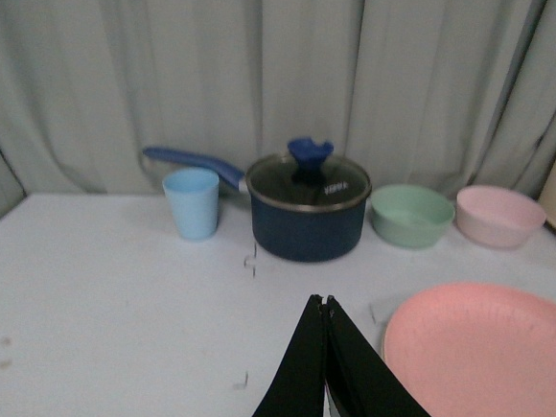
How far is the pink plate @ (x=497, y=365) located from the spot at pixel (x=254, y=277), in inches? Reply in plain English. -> Just about 10.9 inches.
